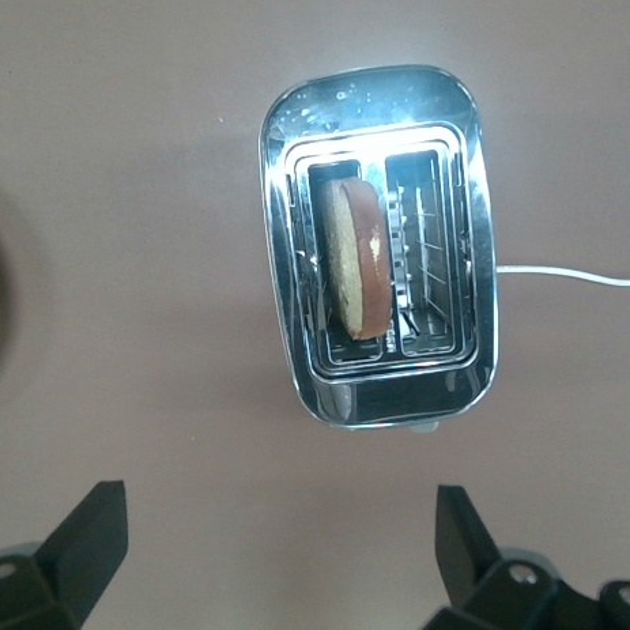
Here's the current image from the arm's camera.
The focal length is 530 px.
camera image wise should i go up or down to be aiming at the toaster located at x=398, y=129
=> up
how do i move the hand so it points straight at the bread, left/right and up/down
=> right by 3.3 centimetres; up by 8.4 centimetres
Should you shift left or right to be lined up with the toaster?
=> right
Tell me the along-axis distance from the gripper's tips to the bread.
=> roughly 16.3 centimetres
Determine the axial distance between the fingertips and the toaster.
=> roughly 20.2 centimetres
